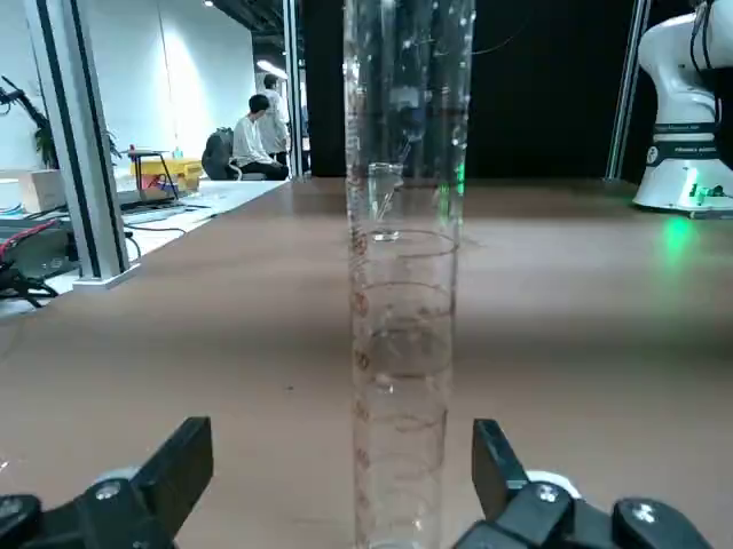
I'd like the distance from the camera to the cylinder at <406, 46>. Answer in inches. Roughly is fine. Depth: 4 inches.
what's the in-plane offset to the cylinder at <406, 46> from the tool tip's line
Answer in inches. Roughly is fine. 1 inch right and 4 inches up, then it's aligned.
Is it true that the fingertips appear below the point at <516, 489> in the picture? No.
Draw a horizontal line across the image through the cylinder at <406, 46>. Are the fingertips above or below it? The fingertips appear below the cylinder at <406, 46> in the image.
